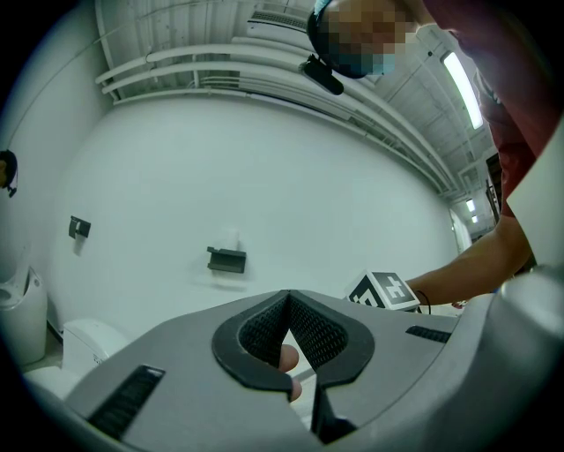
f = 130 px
- More than 400 mm between the camera and the spot at pixel (357, 270)?
(A) No (B) Yes
- (B) Yes
- More than 560 mm between the camera and the spot at pixel (344, 155)?
(A) No (B) Yes
- (B) Yes
- More than 700 mm between the camera and the spot at pixel (303, 133)?
(A) Yes (B) No
- (A) Yes
- More than 1400 mm between the camera and the spot at pixel (209, 213)?
(A) Yes (B) No
- (B) No
- More than 500 mm between the camera and the spot at pixel (203, 156)?
(A) Yes (B) No
- (A) Yes
- More than 450 mm between the camera and the spot at pixel (166, 187)?
(A) No (B) Yes
- (B) Yes
